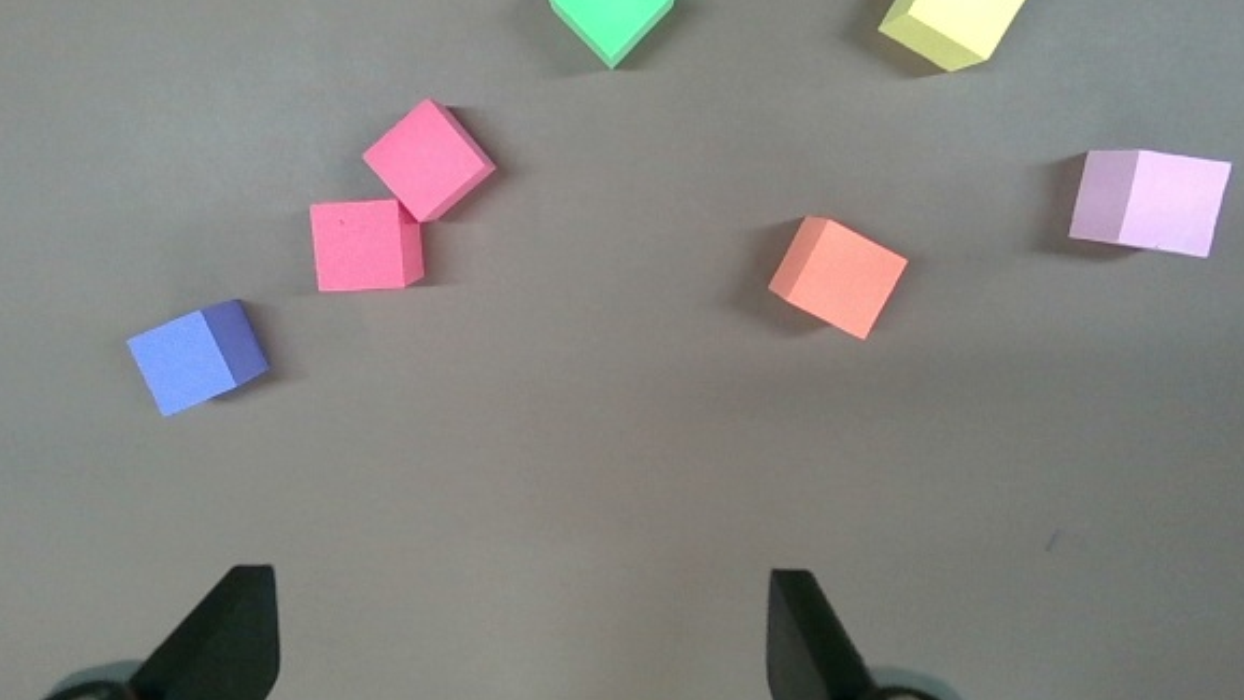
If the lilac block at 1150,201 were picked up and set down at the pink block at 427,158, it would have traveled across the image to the left.
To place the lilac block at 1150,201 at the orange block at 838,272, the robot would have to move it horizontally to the left in the image.
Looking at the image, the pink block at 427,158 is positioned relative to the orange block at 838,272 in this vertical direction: up.
